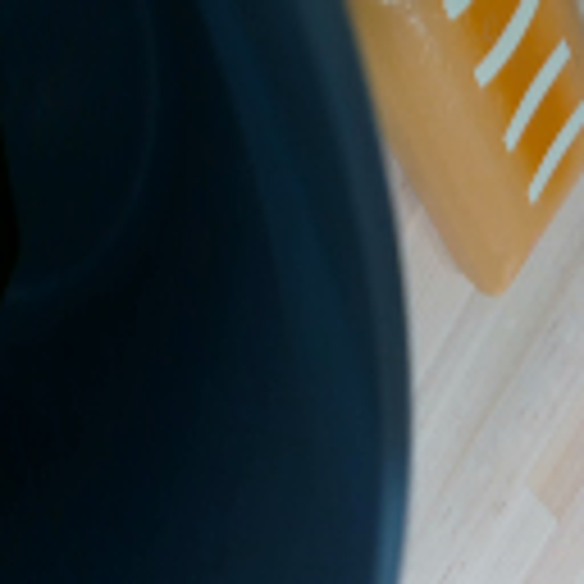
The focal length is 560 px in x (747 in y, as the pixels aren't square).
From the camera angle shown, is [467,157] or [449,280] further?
[449,280]

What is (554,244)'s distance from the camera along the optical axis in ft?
0.603

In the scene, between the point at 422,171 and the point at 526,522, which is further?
the point at 526,522

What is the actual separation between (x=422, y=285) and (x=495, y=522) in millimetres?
91

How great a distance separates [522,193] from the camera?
146 mm

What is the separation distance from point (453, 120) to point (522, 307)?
74 mm

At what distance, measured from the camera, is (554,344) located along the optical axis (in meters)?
0.198

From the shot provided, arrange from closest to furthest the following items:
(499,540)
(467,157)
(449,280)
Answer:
(467,157) < (449,280) < (499,540)

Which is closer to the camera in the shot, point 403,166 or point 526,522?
point 403,166

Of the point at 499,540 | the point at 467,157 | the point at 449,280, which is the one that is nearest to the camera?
the point at 467,157

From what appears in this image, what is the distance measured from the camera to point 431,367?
0.181 metres

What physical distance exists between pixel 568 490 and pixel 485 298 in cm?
8.8

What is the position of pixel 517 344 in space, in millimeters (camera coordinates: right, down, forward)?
(76, 14, 191)

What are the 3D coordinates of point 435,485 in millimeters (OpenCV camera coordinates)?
(50, 51, 199)

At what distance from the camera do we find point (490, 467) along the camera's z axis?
0.676 ft

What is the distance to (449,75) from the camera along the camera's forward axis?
127 millimetres

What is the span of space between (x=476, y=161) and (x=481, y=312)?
53mm

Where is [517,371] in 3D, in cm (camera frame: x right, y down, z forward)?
(7.8, 2.1, 19.6)

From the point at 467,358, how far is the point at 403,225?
46mm

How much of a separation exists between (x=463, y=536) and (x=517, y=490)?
25 mm

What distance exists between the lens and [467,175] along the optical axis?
142 millimetres

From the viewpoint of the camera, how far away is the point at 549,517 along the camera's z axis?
0.228 metres

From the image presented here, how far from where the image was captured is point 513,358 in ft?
0.632
